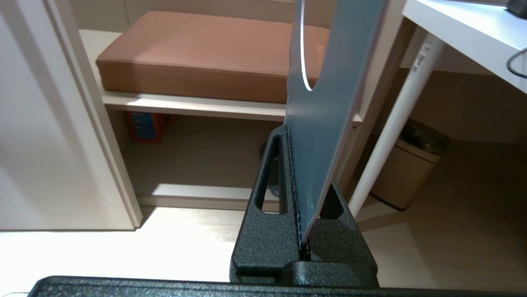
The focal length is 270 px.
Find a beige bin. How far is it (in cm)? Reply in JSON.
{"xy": [410, 162], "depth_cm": 90.8}
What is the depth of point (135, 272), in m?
0.78
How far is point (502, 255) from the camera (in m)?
0.96
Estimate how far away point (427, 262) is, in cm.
89.6
